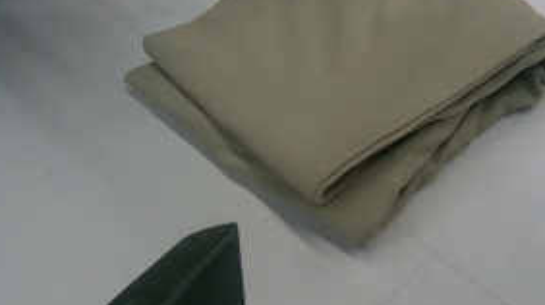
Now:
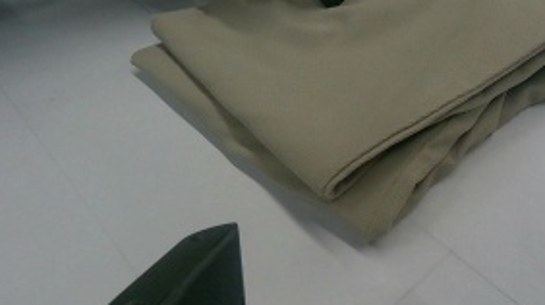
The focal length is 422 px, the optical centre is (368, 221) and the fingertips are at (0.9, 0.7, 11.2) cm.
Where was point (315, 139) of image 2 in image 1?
[305, 148]
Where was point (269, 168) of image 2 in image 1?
[261, 177]
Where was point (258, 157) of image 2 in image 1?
[250, 167]
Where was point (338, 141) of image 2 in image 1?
[327, 149]
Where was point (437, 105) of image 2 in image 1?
[418, 113]
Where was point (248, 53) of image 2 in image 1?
[239, 68]
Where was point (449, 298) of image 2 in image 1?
[434, 296]
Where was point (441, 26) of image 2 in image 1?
[420, 40]
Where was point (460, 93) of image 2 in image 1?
[439, 102]
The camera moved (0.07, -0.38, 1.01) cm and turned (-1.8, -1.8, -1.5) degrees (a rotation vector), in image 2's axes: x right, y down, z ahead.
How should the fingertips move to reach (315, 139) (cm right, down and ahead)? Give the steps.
Match in image 1: (305, 148)
Lens distortion: small
Without the rotation = (305, 148) rotated by (1.8, 1.8, 1.5) degrees = (320, 133)
Parallax in y = 133 - 139 = -6 px, too small to triangulate
Depth by eye ≈ 15.9 cm
Right of the camera = (x - centre x) · depth / focal length = (315 - 368) · 15.9 / 422 = -2.0 cm
Down from the camera = (y - centre y) · depth / focal length = (139 - 221) · 15.9 / 422 = -3.1 cm
From the fingertips = (right, down, depth) - fingertips = (-2.0, -3.1, 15.9) - (0.9, 0.7, 11.2) = (-2.9, -3.8, 4.7) cm
Between the fingers? no
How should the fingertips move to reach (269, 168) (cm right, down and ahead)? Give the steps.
Match in image 1: (261, 177)
Lens distortion: small
Without the rotation = (261, 177) rotated by (1.8, 1.8, 1.5) degrees = (276, 161)
Parallax in x = 276 - 269 = 7 px, too small to triangulate
Depth by eye ≈ 18.0 cm
Right of the camera = (x - centre x) · depth / focal length = (269 - 368) · 18.0 / 422 = -4.2 cm
Down from the camera = (y - centre y) · depth / focal length = (168 - 221) · 18.0 / 422 = -2.3 cm
From the fingertips = (right, down, depth) - fingertips = (-4.2, -2.3, 18.0) - (0.9, 0.7, 11.2) = (-5.1, -3.0, 6.8) cm
Between the fingers? no
